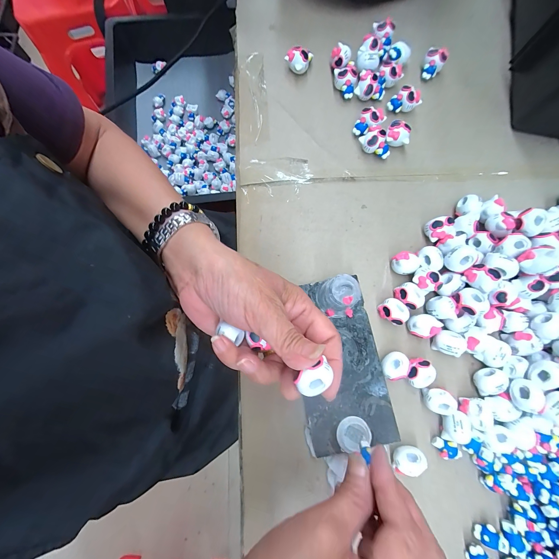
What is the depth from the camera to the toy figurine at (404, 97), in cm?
29.1
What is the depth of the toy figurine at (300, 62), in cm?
29.7
